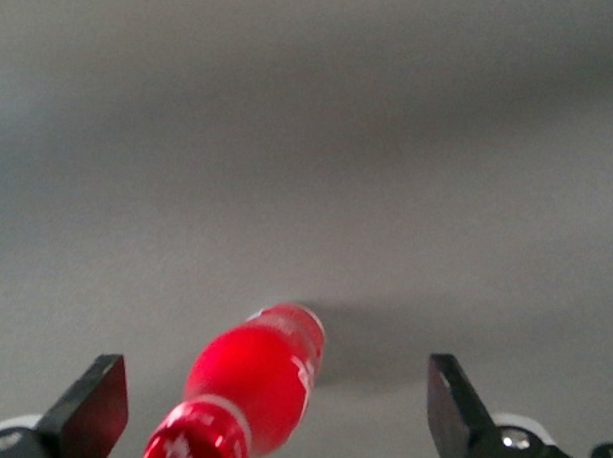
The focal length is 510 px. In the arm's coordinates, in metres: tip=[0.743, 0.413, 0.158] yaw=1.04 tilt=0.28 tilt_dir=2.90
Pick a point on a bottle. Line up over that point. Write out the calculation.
Bottle: at (249, 385)
Spot straight below the gripper: (310, 314)
Offset right in the image ≈ -0.013 m
Offset up in the image ≈ -0.013 m
Image right, in the arm's axes = (cos(yaw), sin(yaw)) = (cos(1.04), sin(1.04)) = (0.506, 0.862)
Image up, in the arm's axes = (-sin(yaw), cos(yaw)) = (-0.862, 0.506)
Move = offset right × image right + offset up × image up = -0.013 × (0.506, 0.862) + (-0.013) × (-0.862, 0.506) = (0.005, -0.018) m
Target = tip + move = (0.743, 0.413) + (0.005, -0.018) = (0.748, 0.395) m
Length of the move = √(0.005² + (-0.018)²) = 0.019 m
Already lined up (within 0.02 m)? 0.019 < 0.02, so yes
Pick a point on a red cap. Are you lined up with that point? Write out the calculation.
Red cap: at (196, 456)
Spot straight below the gripper: (310, 314)
Offset right in the image ≈ -0.021 m
Offset up in the image ≈ -0.024 m
Image right, in the arm's axes = (cos(yaw), sin(yaw)) = (cos(1.04), sin(1.04)) = (0.506, 0.862)
Image up, in the arm's axes = (-sin(yaw), cos(yaw)) = (-0.862, 0.506)
Move = offset right × image right + offset up × image up = -0.021 × (0.506, 0.862) + (-0.024) × (-0.862, 0.506) = (0.010, -0.030) m
Target = tip + move = (0.743, 0.413) + (0.010, -0.030) = (0.753, 0.383) m
Length of the move = √(0.010² + (-0.030)²) = 0.032 m
Lined up (within 0.02 m)? 0.032 ≥ 0.02, so no
